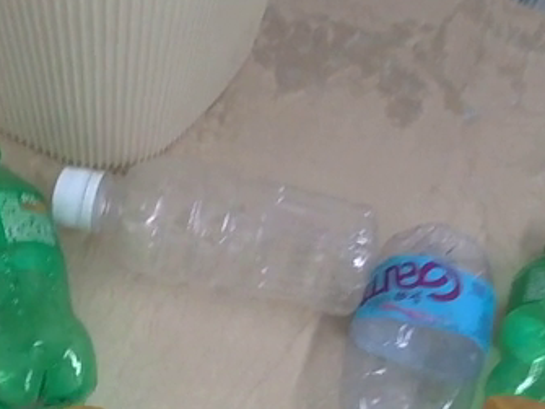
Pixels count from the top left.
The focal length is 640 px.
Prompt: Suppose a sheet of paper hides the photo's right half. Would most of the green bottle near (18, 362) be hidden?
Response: No.

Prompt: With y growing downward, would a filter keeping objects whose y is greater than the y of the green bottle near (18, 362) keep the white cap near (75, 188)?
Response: No.

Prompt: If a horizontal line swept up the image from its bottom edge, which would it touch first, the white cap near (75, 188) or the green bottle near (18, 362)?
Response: The green bottle.

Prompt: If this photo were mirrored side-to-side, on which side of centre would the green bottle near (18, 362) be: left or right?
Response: Right.

